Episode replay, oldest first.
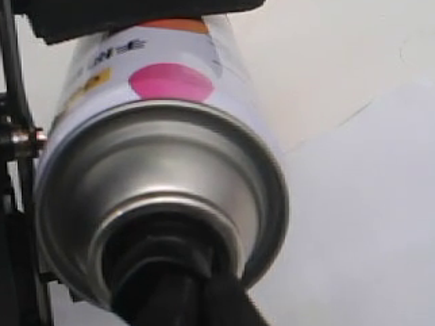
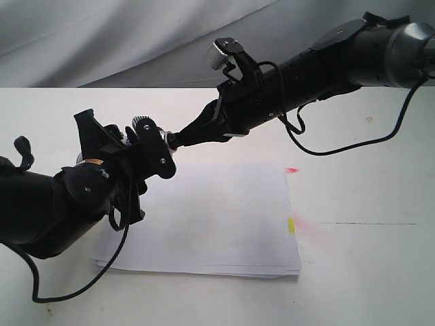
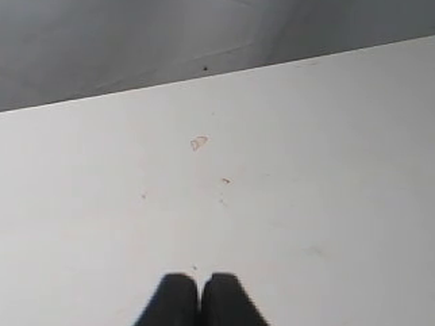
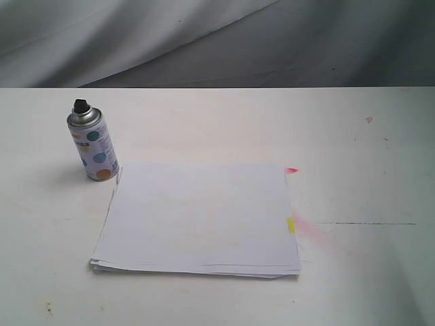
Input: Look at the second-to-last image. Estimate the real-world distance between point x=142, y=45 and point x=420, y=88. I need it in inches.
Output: ~18 inches
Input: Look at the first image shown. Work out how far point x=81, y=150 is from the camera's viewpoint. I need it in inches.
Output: ~5 inches
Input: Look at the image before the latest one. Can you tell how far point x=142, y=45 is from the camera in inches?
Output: ~37 inches
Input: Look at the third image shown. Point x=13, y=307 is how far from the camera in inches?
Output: ~16 inches
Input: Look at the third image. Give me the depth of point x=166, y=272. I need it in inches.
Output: ~16 inches
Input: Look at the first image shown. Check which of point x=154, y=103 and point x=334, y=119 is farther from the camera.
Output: point x=334, y=119
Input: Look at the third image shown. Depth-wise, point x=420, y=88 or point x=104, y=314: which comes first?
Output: point x=104, y=314
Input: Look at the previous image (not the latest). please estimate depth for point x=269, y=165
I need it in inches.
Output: ~20 inches
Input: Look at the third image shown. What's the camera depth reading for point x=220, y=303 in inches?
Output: ~4 inches
